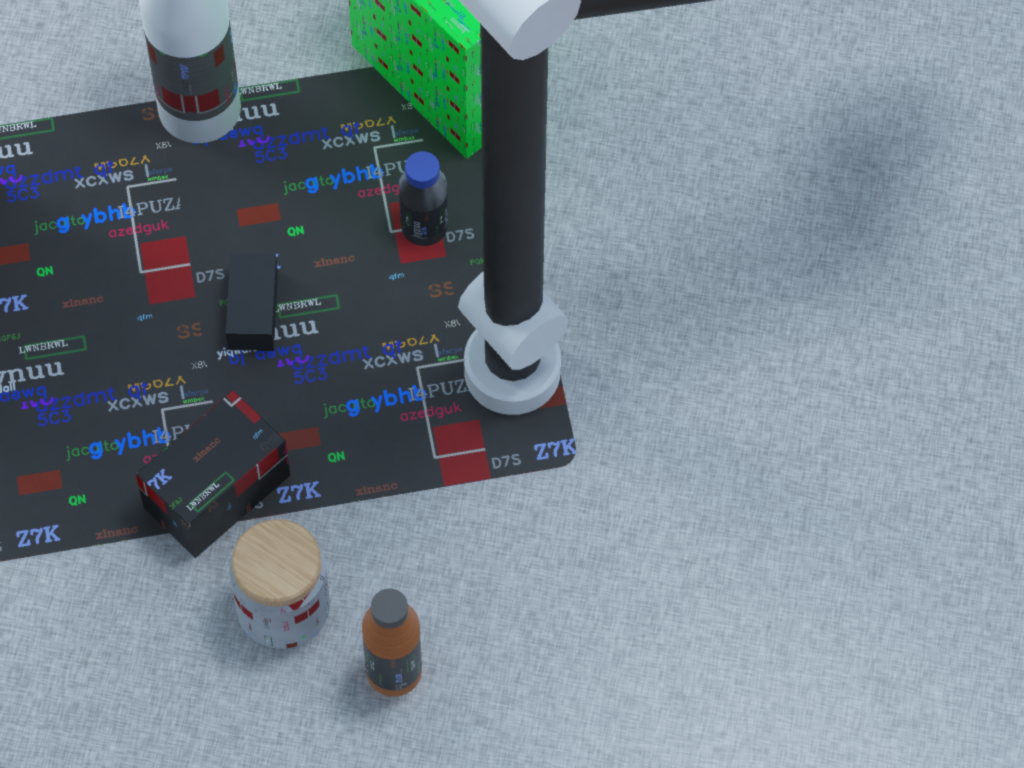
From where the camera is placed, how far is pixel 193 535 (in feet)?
9.160

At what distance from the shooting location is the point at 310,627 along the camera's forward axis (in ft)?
9.104

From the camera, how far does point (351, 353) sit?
9.582ft

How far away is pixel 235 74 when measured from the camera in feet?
9.735

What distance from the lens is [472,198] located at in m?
2.990

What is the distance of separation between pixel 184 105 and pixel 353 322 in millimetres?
249

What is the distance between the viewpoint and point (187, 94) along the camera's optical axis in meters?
2.934

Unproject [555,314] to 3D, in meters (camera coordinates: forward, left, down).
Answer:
(2.780, -0.037, -0.059)

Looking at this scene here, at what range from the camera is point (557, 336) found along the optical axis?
2815 mm

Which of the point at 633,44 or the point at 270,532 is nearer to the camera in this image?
the point at 270,532

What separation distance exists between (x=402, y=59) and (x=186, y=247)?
0.259 meters

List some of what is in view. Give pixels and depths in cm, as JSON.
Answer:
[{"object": "bottle", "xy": [423, 200], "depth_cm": 289.6}]

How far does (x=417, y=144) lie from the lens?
3014mm

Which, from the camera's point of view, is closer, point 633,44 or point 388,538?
point 388,538

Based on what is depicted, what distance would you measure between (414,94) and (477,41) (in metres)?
0.180

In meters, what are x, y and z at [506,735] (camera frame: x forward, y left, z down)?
(2.768, 0.005, 0.296)

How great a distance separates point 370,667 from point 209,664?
14.8 cm

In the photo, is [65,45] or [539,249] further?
[65,45]
